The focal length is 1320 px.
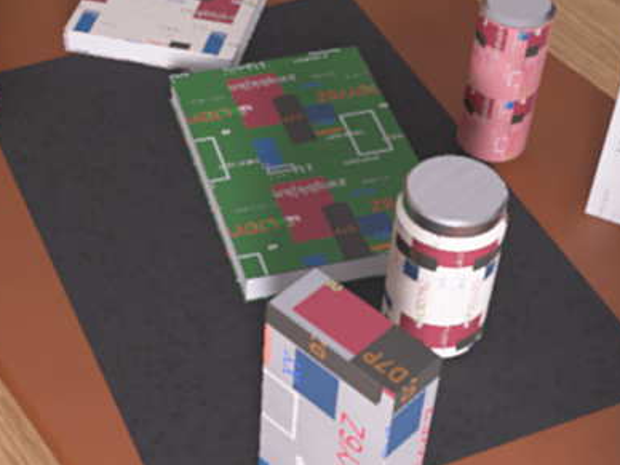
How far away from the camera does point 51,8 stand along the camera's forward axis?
116.3 centimetres

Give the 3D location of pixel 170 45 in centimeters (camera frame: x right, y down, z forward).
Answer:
(-11.6, -15.5, 109.5)

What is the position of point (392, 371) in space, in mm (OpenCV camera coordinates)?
(41, 70, 667)

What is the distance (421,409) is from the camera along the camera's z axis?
2.279ft

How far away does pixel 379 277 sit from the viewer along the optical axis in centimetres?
94.9

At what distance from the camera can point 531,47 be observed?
962 millimetres

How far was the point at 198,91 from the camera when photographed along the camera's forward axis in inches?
41.30

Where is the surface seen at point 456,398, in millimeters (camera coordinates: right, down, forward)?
(96, 109, 874)

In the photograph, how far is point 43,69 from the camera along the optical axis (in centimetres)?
109.9

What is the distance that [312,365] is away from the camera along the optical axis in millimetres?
696

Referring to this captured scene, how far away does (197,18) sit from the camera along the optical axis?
1124 millimetres

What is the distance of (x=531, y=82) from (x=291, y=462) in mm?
371

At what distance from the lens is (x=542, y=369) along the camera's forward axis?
896 mm
